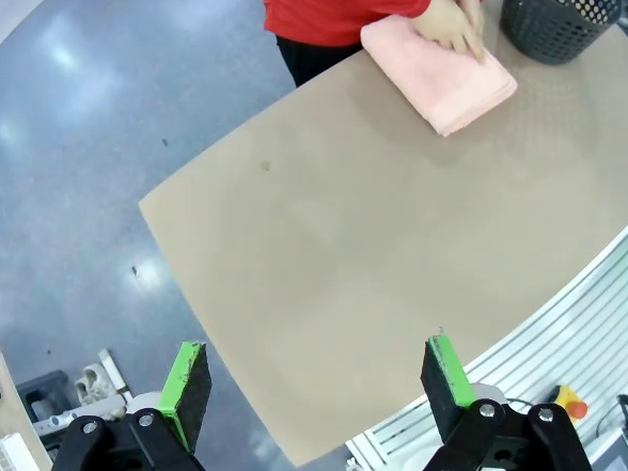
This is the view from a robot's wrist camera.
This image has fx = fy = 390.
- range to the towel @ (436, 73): 624 millimetres
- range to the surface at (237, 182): 713 millimetres
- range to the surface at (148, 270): 1666 millimetres
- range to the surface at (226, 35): 1804 millimetres
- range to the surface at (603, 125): 632 millimetres
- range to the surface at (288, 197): 695 millimetres
